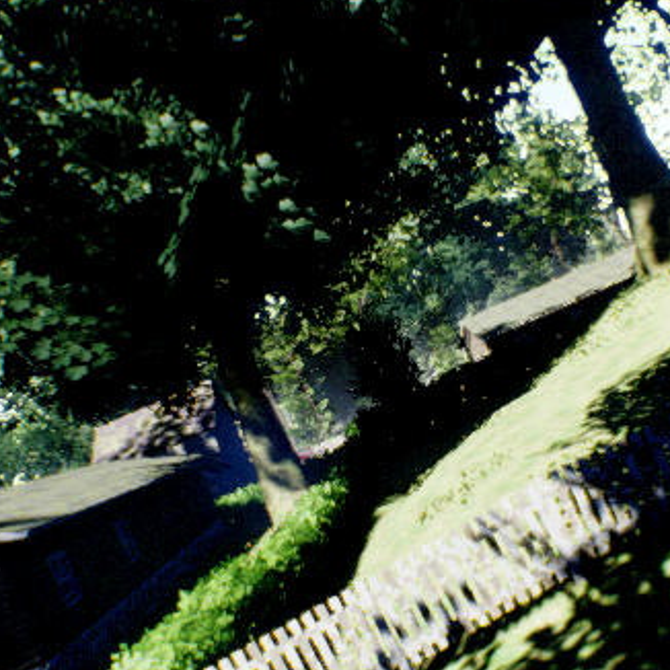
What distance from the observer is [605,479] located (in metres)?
8.13

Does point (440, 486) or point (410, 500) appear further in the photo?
point (410, 500)

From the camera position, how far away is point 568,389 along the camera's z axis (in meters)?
17.6

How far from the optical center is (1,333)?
22.7m

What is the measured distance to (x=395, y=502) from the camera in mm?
23544

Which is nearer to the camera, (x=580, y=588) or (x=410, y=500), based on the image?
(x=580, y=588)

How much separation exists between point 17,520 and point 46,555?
1611 millimetres

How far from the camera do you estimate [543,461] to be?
13.0m

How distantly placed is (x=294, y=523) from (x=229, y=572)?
4.93m

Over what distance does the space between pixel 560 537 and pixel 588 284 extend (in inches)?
1885

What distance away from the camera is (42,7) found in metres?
16.6

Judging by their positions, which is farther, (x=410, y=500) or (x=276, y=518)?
(x=276, y=518)

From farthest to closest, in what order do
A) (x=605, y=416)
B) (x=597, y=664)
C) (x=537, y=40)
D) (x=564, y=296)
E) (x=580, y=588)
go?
(x=564, y=296) > (x=537, y=40) > (x=605, y=416) > (x=580, y=588) > (x=597, y=664)

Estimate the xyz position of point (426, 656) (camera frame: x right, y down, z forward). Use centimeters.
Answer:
(131, 450, 887)

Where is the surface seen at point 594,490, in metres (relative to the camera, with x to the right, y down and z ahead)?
(3.38, 2.03, 8.12)

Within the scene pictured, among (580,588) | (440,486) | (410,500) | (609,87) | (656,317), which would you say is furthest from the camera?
(609,87)

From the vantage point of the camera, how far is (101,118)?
17.0 m

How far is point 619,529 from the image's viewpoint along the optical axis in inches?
318

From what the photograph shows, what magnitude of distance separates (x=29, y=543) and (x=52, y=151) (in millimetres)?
11026

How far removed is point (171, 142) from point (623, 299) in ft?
52.7

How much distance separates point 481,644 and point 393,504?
48.0 feet

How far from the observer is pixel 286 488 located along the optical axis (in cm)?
2615

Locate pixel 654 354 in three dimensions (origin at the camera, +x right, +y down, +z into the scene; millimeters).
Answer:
(8171, 539, 15987)
